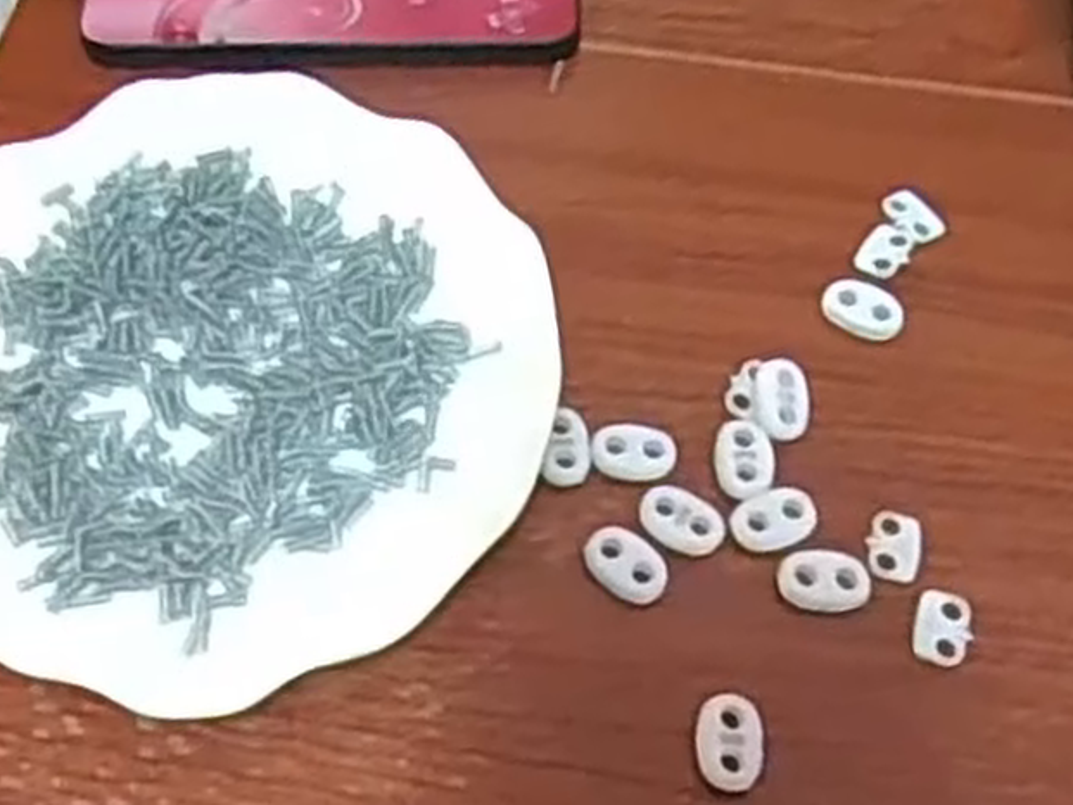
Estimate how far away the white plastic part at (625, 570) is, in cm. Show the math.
Opposite edges: (592, 533), (661, 598)
True size ≈ 2.5 cm
Apparent size = sqrt((661 - 592)^2 + (598 - 533)^2) = 95 px
Focal length ≈ 1380 px
Depth = focal length * true size / apparent size = 1380 * 2.5 / 95 = 36.3 cm
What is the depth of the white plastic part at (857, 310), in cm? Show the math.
Opposite edges: (824, 289), (902, 329)
True size ≈ 2.6 cm
Apparent size = sqrt((902 - 824)^2 + (329 - 289)^2) = 88 px
Depth = focal length * true size / apparent size = 1380 * 2.6 / 88 = 40.8 cm
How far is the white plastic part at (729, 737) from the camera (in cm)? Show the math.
Opposite edges: (729, 692), (729, 794)
True size ≈ 2.5 cm
Apparent size = 794 - 692 = 102 px
Depth = focal length * true size / apparent size = 1380 * 2.5 / 102 = 33.8 cm
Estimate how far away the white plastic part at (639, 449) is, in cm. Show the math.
Opposite edges: (590, 453), (677, 453)
True size ≈ 2.4 cm
Apparent size = 677 - 590 = 87 px
Depth = focal length * true size / apparent size = 1380 * 2.4 / 87 = 38.1 cm
